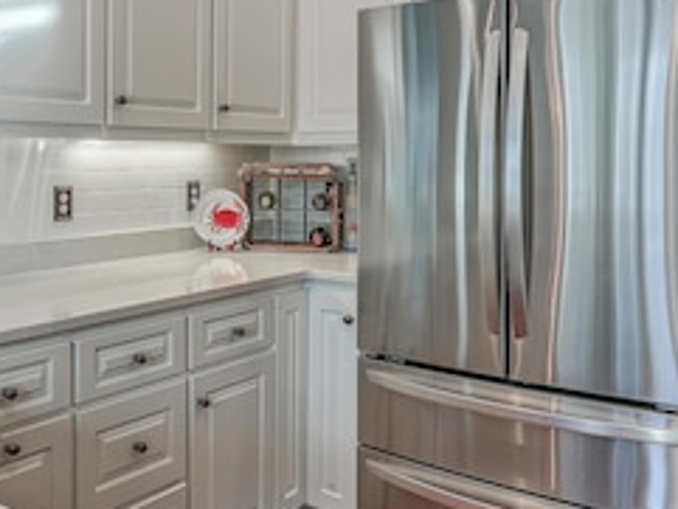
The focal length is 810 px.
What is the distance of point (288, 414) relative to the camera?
269 centimetres

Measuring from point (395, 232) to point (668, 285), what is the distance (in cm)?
64

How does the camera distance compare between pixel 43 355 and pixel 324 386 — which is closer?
pixel 43 355

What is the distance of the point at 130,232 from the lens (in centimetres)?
284

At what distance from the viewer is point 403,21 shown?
2.31 meters

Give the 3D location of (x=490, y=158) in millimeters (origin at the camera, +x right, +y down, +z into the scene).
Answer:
(361, -253, 2234)

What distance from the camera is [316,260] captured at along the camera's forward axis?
3.01m

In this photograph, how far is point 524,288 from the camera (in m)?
2.24

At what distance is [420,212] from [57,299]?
100 cm

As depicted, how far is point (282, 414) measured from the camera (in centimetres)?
266

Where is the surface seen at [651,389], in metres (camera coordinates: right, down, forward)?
(0.67, 0.29, 2.16)

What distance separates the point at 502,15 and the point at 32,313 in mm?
1384

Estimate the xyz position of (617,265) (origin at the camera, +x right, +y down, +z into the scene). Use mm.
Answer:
(609, 10, 2146)

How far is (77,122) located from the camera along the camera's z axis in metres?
2.11

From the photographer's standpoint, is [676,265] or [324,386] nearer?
[676,265]

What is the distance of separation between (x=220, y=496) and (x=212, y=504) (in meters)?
0.04

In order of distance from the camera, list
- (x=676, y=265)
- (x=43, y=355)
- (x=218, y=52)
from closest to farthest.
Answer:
1. (x=43, y=355)
2. (x=676, y=265)
3. (x=218, y=52)

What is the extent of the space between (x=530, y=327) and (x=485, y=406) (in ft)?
0.79

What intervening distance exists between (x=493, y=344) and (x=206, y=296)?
2.41 feet

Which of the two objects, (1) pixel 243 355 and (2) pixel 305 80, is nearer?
(1) pixel 243 355

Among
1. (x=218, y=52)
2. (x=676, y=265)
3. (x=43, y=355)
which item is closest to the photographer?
(x=43, y=355)

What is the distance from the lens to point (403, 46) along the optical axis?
2.32m

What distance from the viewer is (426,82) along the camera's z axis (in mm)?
2298
